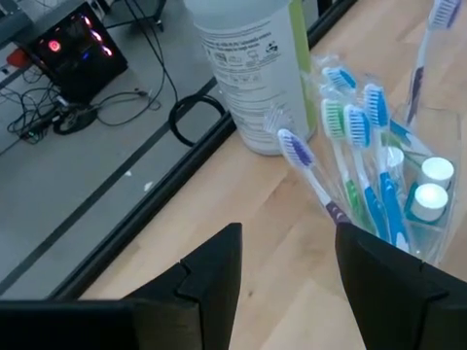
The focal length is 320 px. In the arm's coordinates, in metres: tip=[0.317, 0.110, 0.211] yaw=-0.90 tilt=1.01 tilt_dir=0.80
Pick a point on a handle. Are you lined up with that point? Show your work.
Handle: pixel (399, 237)
Where the gripper would land if lowered straight down: (321, 342)
Error right in the picture ≈ 0.070 m
Error up in the picture ≈ 0.057 m
Picture right, in the arm's axes = (cos(yaw), sin(yaw)) = (cos(-0.90), sin(-0.90)) = (0.622, -0.783)
Picture up, in the arm's axes = (-sin(yaw), cos(yaw)) = (0.783, 0.622)
Move = error right * picture right + error up * picture up = 0.070 * (0.622, -0.783) + 0.057 * (0.783, 0.622) = (0.088, -0.019) m
Target = tip + move = (0.317, 0.110) + (0.088, -0.019) = (0.405, 0.091) m
Distance to move = sqrt(0.088^2 + (-0.019)^2) = 0.090 m
Lined up (within 0.02 m)? 0.090 >= 0.02, so no
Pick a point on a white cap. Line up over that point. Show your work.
White cap: pixel (429, 203)
Where the gripper would land if lowered straight down: (321, 342)
Error right in the picture ≈ 0.093 m
Error up in the picture ≈ 0.072 m
Picture right, in the arm's axes = (cos(yaw), sin(yaw)) = (cos(-0.90), sin(-0.90)) = (0.622, -0.783)
Picture up, in the arm's axes = (-sin(yaw), cos(yaw)) = (0.783, 0.622)
Move = error right * picture right + error up * picture up = 0.093 * (0.622, -0.783) + 0.072 * (0.783, 0.622) = (0.114, -0.028) m
Target = tip + move = (0.317, 0.110) + (0.114, -0.028) = (0.431, 0.082) m
Distance to move = sqrt(0.114^2 + (-0.028)^2) = 0.117 m
Already lined up (within 0.02 m)? 0.117 >= 0.02, so no
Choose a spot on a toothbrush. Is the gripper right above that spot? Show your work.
Toothbrush: pixel (376, 105)
Where the gripper would land if lowered straight down: (321, 342)
Error right in the picture ≈ 0.057 m
Error up in the picture ≈ 0.109 m
Picture right, in the arm's axes = (cos(yaw), sin(yaw)) = (cos(-0.90), sin(-0.90)) = (0.622, -0.783)
Picture up, in the arm's axes = (-sin(yaw), cos(yaw)) = (0.783, 0.622)
Move = error right * picture right + error up * picture up = 0.057 * (0.622, -0.783) + 0.109 * (0.783, 0.622) = (0.121, 0.023) m
Target = tip + move = (0.317, 0.110) + (0.121, 0.023) = (0.438, 0.133) m
Distance to move = sqrt(0.121^2 + 0.023^2) = 0.123 m
Lined up (within 0.02 m)? 0.123 >= 0.02, so no
